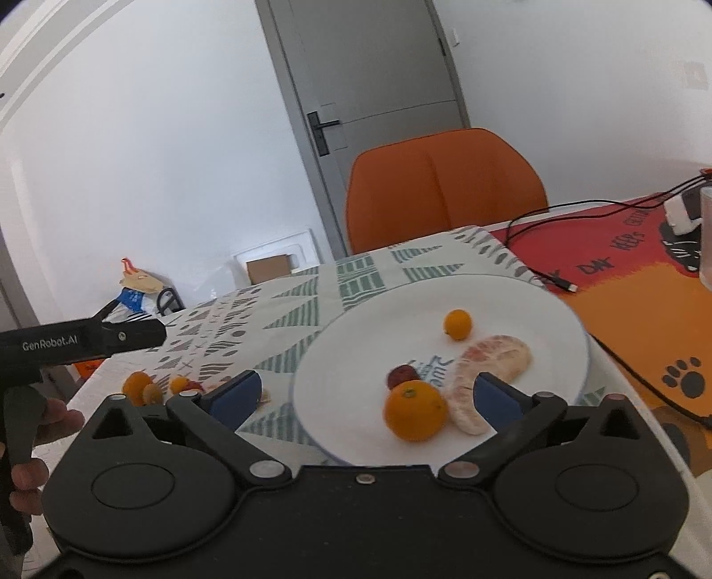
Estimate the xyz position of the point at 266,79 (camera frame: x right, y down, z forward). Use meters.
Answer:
(-0.500, -1.087, 1.366)

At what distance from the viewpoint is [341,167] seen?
1588 mm

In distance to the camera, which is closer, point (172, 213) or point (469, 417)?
point (469, 417)

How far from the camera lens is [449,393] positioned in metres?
0.197

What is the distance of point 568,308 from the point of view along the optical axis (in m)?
0.205

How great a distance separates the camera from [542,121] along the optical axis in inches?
35.21

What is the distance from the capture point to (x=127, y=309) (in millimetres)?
1641

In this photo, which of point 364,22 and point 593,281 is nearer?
point 593,281

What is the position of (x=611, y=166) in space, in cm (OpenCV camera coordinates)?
(64.6, -33.7, 64.7)

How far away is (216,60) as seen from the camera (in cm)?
128.6

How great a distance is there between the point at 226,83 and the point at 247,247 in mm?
912

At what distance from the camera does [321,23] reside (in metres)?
1.253

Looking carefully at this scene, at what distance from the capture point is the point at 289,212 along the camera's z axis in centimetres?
166.9

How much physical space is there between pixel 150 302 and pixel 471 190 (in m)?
1.731

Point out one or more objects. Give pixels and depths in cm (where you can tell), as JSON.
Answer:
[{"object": "small kumquat", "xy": [457, 324], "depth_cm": 26.1}, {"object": "peeled pomelo segment", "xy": [494, 365]}, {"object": "black cable", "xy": [561, 281]}, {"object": "white plate", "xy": [512, 294], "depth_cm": 25.6}, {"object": "dark red fruit", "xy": [403, 375]}]

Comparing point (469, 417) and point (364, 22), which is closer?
point (469, 417)

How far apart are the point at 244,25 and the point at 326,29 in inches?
17.44

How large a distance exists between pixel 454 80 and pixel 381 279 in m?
1.521
